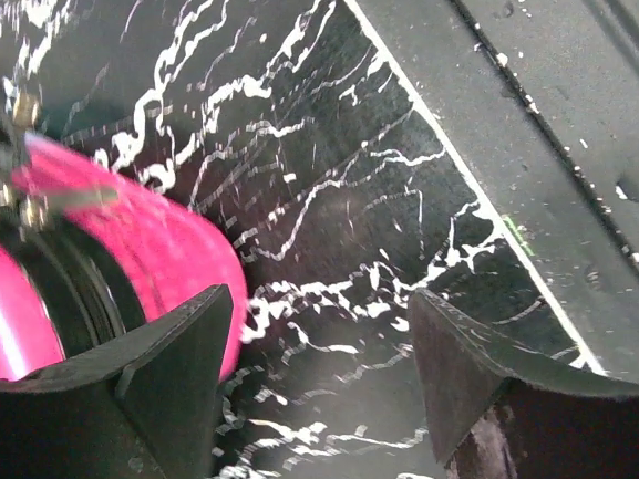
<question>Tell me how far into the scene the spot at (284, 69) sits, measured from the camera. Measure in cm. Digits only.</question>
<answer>26.5</answer>
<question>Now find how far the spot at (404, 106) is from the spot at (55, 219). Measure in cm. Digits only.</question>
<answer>18.8</answer>
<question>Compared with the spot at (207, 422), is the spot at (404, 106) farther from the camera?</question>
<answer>yes</answer>
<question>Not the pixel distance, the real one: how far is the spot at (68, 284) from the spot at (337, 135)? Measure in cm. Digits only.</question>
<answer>16.1</answer>
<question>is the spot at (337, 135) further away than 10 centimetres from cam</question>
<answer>yes</answer>
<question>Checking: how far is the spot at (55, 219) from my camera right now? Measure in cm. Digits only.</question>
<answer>20.9</answer>
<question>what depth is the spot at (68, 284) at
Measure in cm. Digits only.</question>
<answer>18.9</answer>
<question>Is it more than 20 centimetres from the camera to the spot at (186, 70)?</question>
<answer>yes</answer>
